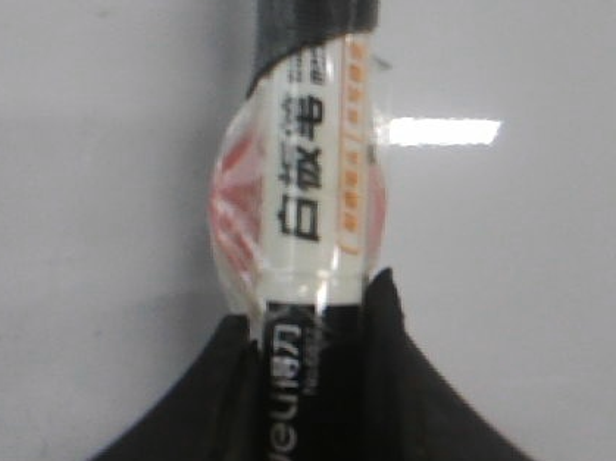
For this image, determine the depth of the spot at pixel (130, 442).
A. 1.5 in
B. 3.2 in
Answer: B
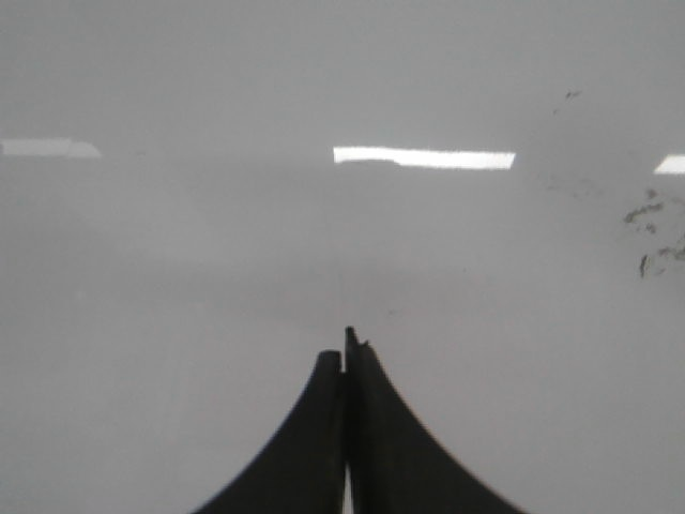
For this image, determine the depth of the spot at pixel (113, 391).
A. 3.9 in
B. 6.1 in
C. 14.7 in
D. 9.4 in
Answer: C
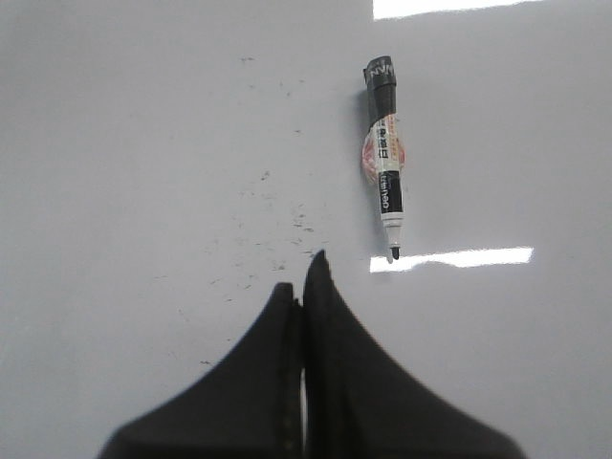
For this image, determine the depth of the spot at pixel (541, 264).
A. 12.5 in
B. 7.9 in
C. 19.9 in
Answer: A
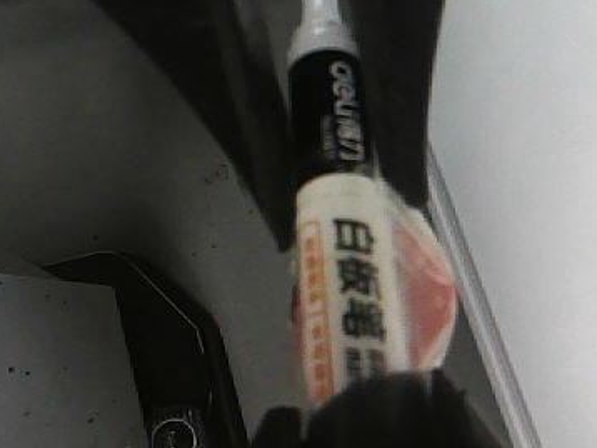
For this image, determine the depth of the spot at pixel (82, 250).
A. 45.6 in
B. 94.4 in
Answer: A
